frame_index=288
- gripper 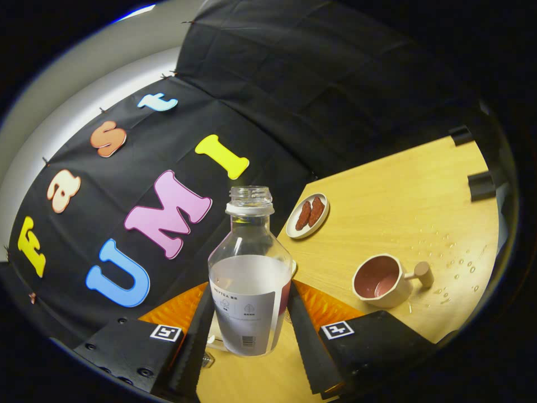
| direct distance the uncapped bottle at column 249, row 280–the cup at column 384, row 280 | 259 millimeters |
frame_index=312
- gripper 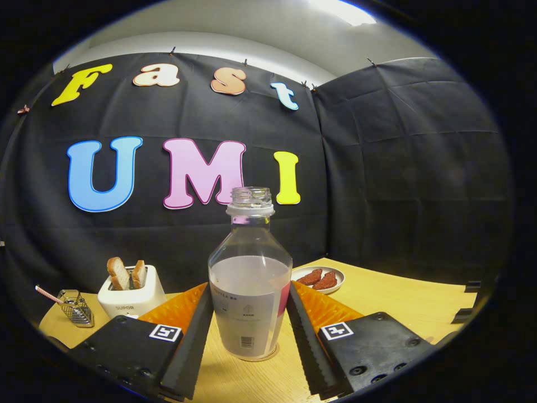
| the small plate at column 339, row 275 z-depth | 562 millimeters |
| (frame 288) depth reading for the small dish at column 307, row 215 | 683 millimeters |
